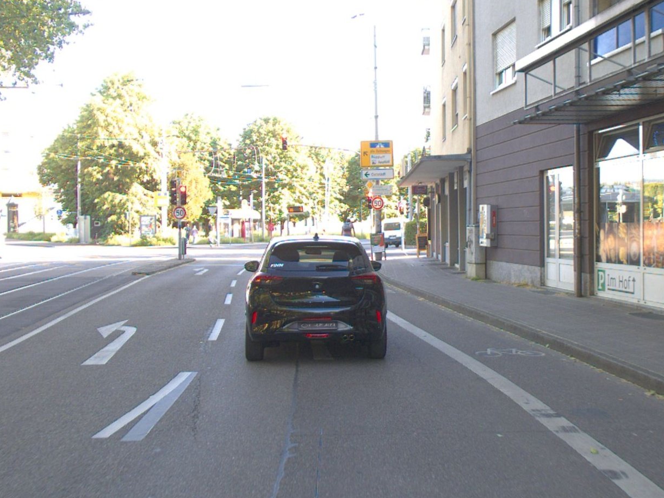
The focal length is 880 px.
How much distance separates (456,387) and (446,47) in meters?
24.6

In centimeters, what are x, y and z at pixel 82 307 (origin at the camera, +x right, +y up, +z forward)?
(-487, -109, 1782)

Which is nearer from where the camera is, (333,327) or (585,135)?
(333,327)

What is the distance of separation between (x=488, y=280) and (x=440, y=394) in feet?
46.6

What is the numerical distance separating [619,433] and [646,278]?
8093 mm

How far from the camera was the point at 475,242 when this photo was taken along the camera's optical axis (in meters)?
23.0

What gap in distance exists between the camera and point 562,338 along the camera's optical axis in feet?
37.4

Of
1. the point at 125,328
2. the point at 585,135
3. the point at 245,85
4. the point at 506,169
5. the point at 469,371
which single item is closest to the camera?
the point at 469,371

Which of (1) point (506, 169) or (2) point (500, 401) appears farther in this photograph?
(1) point (506, 169)

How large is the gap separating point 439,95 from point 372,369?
88.0 ft

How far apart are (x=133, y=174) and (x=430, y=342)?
238 ft

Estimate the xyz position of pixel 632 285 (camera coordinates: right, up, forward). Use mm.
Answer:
(5158, -601, 14735)

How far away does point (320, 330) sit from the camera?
9.76 meters

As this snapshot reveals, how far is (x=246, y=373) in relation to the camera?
966cm

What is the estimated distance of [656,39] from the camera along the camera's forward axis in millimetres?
13441

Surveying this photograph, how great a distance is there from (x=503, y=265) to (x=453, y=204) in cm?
940

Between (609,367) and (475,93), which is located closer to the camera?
(609,367)

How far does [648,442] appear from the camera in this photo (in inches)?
252

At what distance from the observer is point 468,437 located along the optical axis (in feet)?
21.4

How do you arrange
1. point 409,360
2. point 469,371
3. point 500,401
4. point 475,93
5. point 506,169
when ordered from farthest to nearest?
point 475,93 > point 506,169 > point 409,360 > point 469,371 > point 500,401

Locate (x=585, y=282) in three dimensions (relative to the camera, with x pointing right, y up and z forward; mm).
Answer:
(4854, -614, 16456)

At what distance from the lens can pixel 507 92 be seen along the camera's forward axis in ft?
69.6

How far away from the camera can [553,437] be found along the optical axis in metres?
6.54
